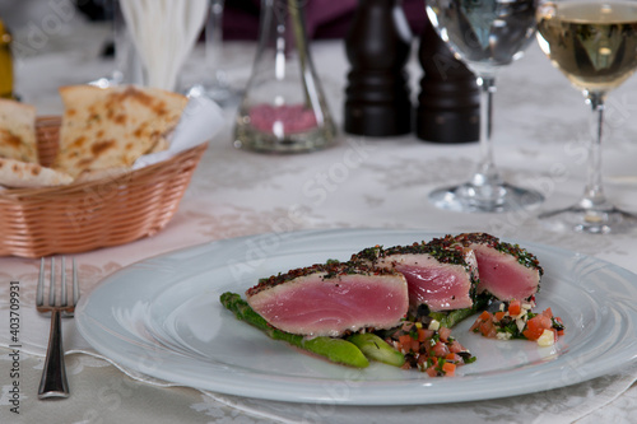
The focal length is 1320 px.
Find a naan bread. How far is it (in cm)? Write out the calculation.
Position in the image: (114, 125)
Opposite edges: (60, 143), (186, 102)
Span in the image = sqrt((186 - 60)^2 + (143 - 102)^2) = 133 px
Real span ≈ 9.0 cm
Distance from the camera = focal length * real span / span in the image = 1320 * 9.0 / 133 = 89.3 cm
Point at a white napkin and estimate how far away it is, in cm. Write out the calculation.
Position in the image: (189, 130)
Opposite edges: (133, 168), (218, 106)
Span in the image = sqrt((218 - 133)^2 + (168 - 106)^2) = 105 px
Real span ≈ 6.9 cm
Distance from the camera = focal length * real span / span in the image = 1320 * 6.9 / 105 = 86.7 cm
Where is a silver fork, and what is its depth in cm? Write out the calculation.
Position in the image: (55, 336)
Opposite edges: (51, 397), (63, 256)
Span in the image = sqrt((63 - 51)^2 + (397 - 256)^2) = 142 px
Real span ≈ 7.1 cm
Distance from the camera = focal length * real span / span in the image = 1320 * 7.1 / 142 = 66.0 cm
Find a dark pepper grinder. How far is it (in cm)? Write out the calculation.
Position in the image: (446, 94)
Opposite edges: (428, 22), (455, 141)
Span in the image = sqrt((455 - 428)^2 + (141 - 22)^2) = 122 px
Real span ≈ 10.3 cm
Distance from the camera = focal length * real span / span in the image = 1320 * 10.3 / 122 = 111.4 cm
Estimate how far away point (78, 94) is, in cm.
93.2
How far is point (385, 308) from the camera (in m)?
0.67
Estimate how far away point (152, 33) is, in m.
1.08
